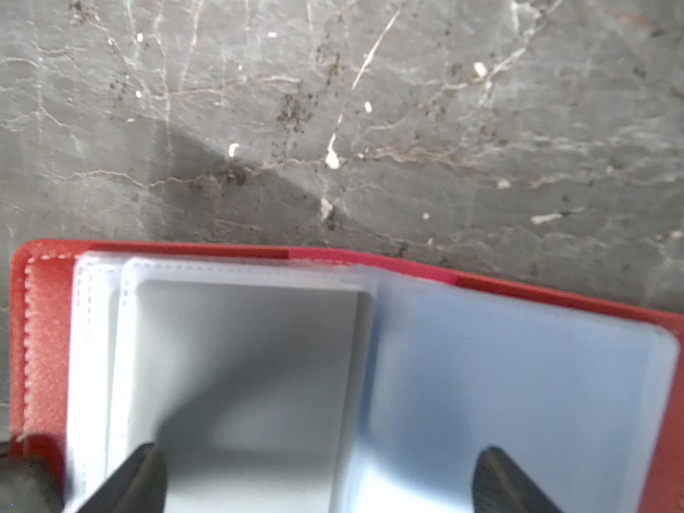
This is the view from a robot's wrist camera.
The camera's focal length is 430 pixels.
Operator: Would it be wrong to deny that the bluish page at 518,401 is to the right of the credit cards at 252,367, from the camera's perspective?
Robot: yes
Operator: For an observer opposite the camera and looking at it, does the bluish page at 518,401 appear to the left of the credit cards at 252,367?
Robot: yes
